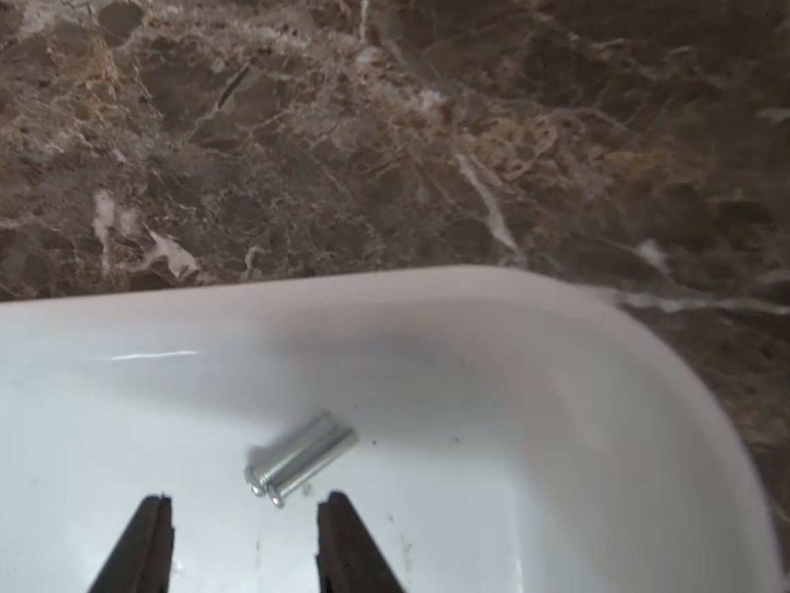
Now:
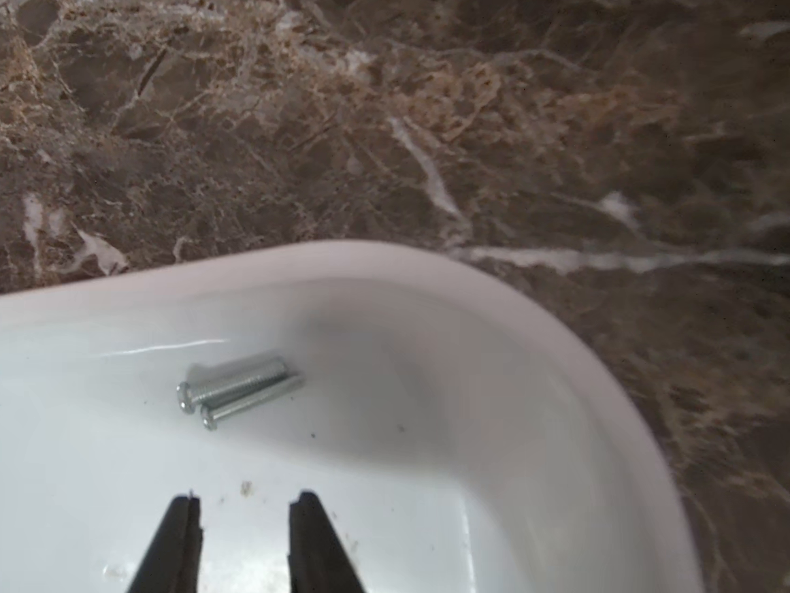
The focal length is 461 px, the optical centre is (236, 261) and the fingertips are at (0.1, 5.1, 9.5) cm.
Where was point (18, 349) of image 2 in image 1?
[81, 343]
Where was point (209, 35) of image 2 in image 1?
[292, 59]
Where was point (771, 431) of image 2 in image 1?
[771, 457]
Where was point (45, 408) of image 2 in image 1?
[104, 404]
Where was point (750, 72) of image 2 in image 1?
[764, 148]
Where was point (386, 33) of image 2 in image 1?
[458, 78]
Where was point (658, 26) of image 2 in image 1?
[692, 100]
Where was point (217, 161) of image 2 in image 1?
[293, 177]
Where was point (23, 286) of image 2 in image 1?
[89, 282]
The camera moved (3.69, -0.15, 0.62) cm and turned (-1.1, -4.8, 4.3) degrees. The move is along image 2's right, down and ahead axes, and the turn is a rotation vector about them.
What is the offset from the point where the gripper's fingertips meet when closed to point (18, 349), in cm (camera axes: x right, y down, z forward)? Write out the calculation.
Same point in image 1: (81, 343)
Lens distortion: small
With the camera's turn undone = (81, 343) rotated by (1.1, 4.8, -4.3) degrees = (129, 342)
Shift in x = 129 - 18 = 111 px
Pixels from centre = 129 - 236 = -107 px
Depth = (focal length · move right - pixels from centre · move ahead) / shift = (461 · 3.69 - (-107) · 0.62) / 111 = (1701.09 - (-66.34)) / 111 = 1767.43 / 111 = 15.9 cm
Right of the camera ≈ -7.5 cm
Down from the camera ≈ 2.8 cm
From the fingertips = (right, down, depth) - fingertips = (-7.5, 2.8, 15.9) - (0.1, 5.1, 9.5) = (-7.6, -2.3, 6.4) cm
Is that point where the fingertips would close? no
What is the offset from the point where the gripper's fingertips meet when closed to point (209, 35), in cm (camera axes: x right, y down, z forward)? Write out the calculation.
Same point in image 1: (292, 59)
Lens distortion: small
With the camera's turn undone = (292, 59) rotated by (1.1, 4.8, -4.3) degrees = (316, 41)
Shift in x = 316 - 209 = 107 px
Pixels from centre = 316 - 236 = 80 px
Depth = (focal length · move right - pixels from centre · move ahead) / shift = (461 · 3.69 - 80 · 0.62) / 107 = (1701.09 - 49.6) / 107 = 1651.49 / 107 = 15.4 cm
Right of the camera ≈ -0.9 cm
Down from the camera ≈ -7.1 cm
From the fingertips = (right, down, depth) - fingertips = (-0.9, -7.1, 15.4) - (0.1, 5.1, 9.5) = (-1.0, -12.2, 5.9) cm
Is that point where the fingertips would close? no
